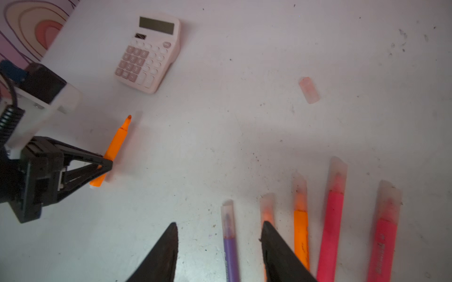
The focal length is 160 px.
- If a wiper moved rightward across the whole photo, which would it pass later, the orange pen at pixel 121,133 or the small pale translucent cap at pixel 389,197?
(a) the small pale translucent cap
(b) the orange pen
- (a) the small pale translucent cap
- If a flash went off at the camera, which object would its light reach first, the orange pen at pixel 121,133 or the small pale translucent cap at pixel 389,197?
(a) the small pale translucent cap
(b) the orange pen
- (a) the small pale translucent cap
- Which side of the small pale translucent cap at pixel 389,197 do I nudge, left or right, so it ends up farther from the middle of the image?
(a) right
(b) left
- (b) left
- If the image were mirrored left to right before planning, on which side, left or right, would the orange pen at pixel 121,133 appear?
(a) left
(b) right
- (b) right
- If a robot cleared objects in order of distance from the camera, farthest first, would the small pale translucent cap at pixel 389,197 be cleared before the orange pen at pixel 121,133?
(a) yes
(b) no
- (b) no
